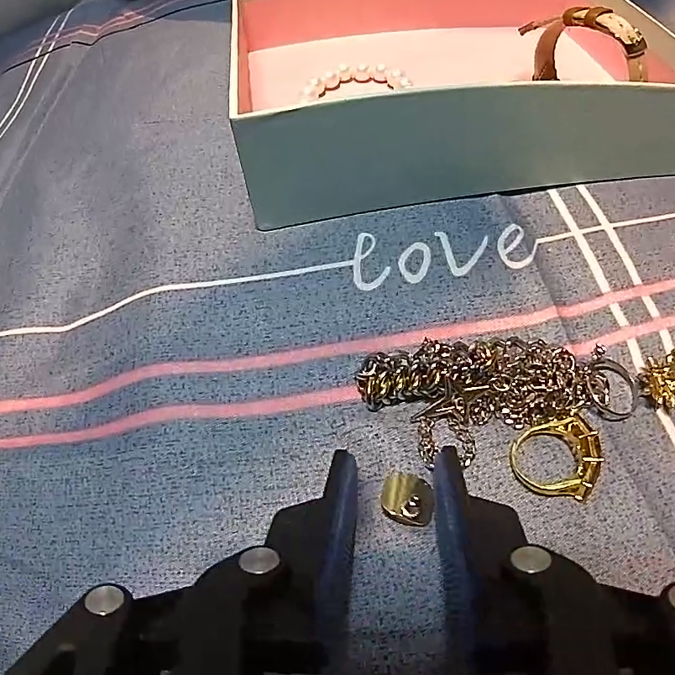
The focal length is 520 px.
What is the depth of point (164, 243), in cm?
17.3
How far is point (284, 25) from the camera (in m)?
0.242
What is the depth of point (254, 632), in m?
0.064
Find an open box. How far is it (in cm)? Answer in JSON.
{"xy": [466, 149], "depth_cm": 16.8}
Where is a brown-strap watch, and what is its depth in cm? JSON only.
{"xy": [591, 40], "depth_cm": 25.3}
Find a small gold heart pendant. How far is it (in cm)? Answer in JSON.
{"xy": [406, 499], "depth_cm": 12.0}
